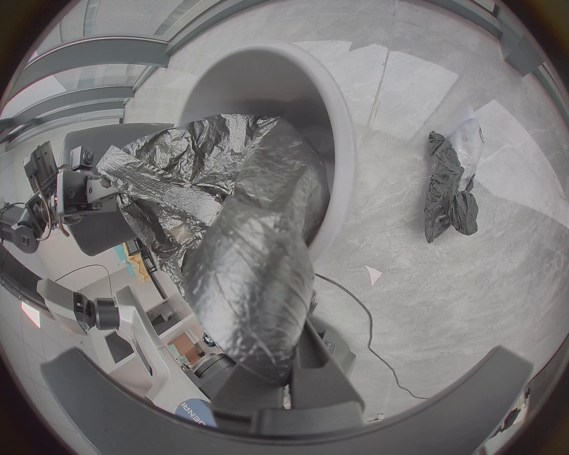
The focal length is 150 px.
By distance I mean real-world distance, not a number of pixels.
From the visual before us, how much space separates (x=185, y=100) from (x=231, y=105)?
5.5cm

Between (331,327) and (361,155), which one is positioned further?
(331,327)

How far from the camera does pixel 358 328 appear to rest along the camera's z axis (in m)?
0.38

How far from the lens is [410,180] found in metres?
0.22

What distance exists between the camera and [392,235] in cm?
26.7

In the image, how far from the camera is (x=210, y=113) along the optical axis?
0.14m

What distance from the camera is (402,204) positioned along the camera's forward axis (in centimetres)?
24.2

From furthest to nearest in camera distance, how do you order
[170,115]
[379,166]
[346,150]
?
[170,115], [379,166], [346,150]

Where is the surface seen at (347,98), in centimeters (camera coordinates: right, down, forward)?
(12.6, -25.4, 23.3)

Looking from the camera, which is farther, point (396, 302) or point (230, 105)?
point (396, 302)

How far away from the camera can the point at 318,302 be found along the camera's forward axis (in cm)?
42.3

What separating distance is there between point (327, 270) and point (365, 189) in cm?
21.3

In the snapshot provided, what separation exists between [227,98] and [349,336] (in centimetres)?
63.0

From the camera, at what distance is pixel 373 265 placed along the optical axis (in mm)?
304

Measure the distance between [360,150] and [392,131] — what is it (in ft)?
0.24

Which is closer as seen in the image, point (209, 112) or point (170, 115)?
point (209, 112)

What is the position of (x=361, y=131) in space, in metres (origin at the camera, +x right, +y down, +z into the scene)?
(0.149, -0.183, 0.245)

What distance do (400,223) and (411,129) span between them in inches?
6.99

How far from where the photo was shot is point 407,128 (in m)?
0.20

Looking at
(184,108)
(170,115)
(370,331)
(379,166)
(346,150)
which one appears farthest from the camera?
(170,115)

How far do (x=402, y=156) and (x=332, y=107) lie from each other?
254 millimetres

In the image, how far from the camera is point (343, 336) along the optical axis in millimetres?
412

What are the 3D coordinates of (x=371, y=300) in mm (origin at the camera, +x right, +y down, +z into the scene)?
(220, 184, 330)
